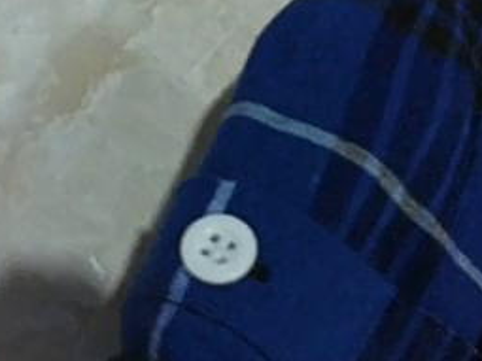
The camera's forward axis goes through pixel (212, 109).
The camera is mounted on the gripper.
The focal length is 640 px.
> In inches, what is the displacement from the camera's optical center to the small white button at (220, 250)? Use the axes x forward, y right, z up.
(3.8, 0.0, -0.8)
